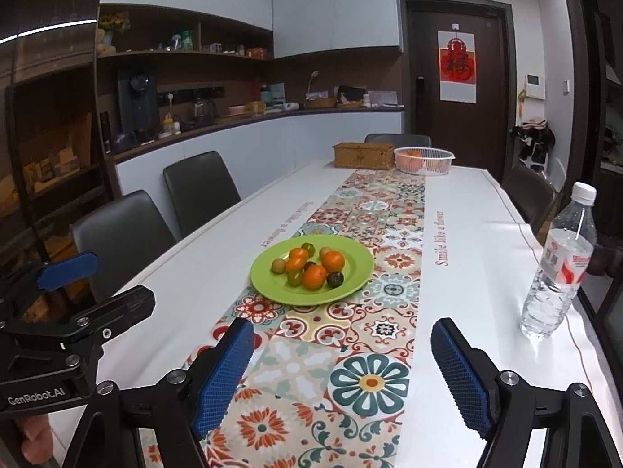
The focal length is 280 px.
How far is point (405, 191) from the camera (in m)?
0.880
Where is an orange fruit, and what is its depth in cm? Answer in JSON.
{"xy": [332, 259], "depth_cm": 47.3}
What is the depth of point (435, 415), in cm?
24.5
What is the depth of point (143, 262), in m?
0.796
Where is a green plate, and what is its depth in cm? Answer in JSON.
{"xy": [272, 286], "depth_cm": 44.8}
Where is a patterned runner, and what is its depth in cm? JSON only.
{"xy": [305, 442], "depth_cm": 22.7}
